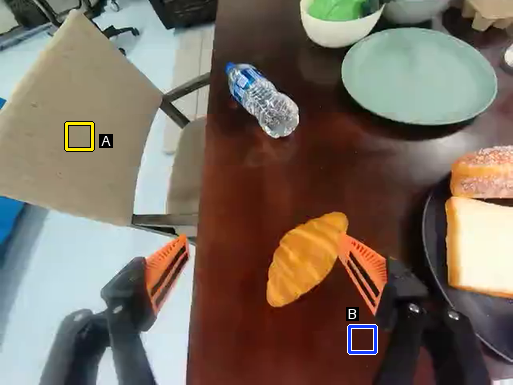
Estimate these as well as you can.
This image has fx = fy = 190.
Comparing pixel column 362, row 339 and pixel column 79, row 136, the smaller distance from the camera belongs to pixel column 362, row 339.
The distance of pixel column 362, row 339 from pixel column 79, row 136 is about 59.0 centimeters.
